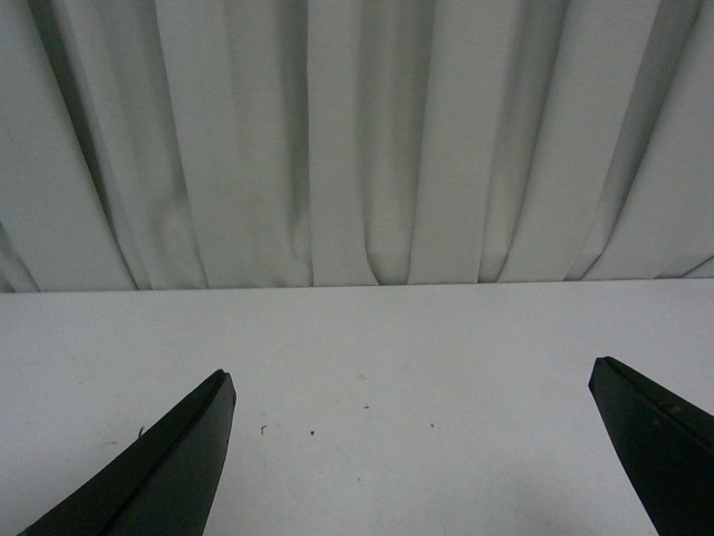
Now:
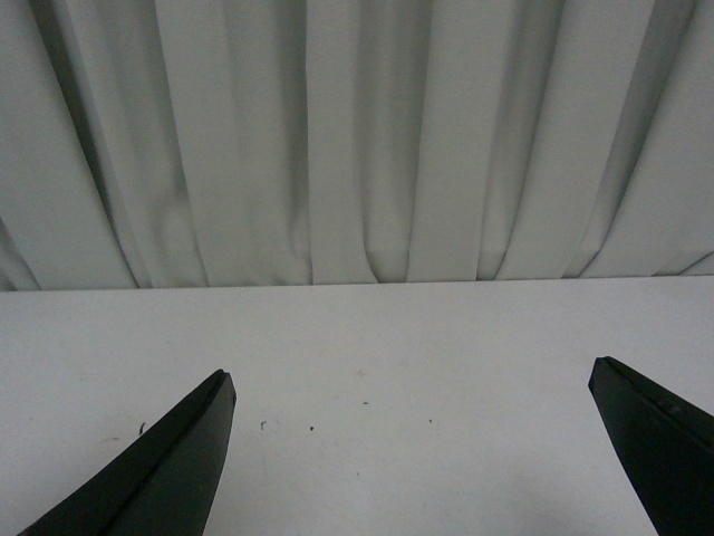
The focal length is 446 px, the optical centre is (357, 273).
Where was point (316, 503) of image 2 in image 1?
[316, 509]
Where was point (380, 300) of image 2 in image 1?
[381, 303]
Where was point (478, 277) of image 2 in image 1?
[479, 279]
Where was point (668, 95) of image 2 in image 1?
[672, 97]
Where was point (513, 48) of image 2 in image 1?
[516, 49]
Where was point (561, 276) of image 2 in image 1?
[563, 278]
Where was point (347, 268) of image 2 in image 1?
[348, 270]
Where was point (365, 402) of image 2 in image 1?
[366, 406]
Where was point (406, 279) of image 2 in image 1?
[408, 281]
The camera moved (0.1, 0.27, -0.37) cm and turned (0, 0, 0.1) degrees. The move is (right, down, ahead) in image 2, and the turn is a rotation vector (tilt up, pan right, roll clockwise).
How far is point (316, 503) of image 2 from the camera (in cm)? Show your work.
Same point in image 1: (316, 509)
Lens distortion: small
Corrected for the turn = (316, 509) rotated by (0, 0, -0.1) degrees = (316, 509)
Disparity in y = 509 - 503 = 6 px, too small to triangulate
Depth by eye ~ 34.4 cm
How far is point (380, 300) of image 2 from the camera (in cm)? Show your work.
Same point in image 1: (381, 303)
Lens distortion: small
Corrected for the turn = (381, 303) rotated by (0, 0, -0.1) degrees = (381, 303)
Disparity in y = 303 - 300 = 3 px, too small to triangulate
Depth by eye ~ 58.8 cm
